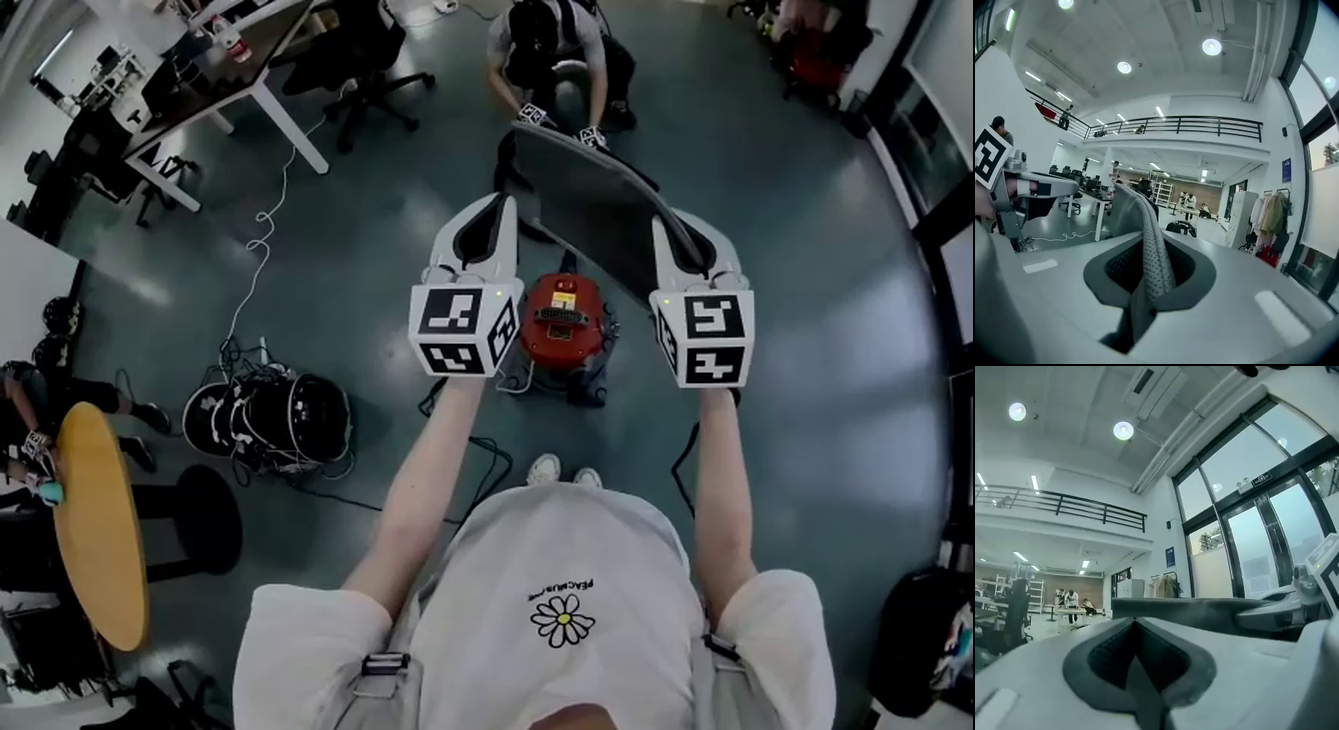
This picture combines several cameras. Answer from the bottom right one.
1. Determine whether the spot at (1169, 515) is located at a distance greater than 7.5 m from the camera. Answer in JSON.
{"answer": false}
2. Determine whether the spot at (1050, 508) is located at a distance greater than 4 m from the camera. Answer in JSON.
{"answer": false}
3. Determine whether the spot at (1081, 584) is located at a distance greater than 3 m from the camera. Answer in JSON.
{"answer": true}
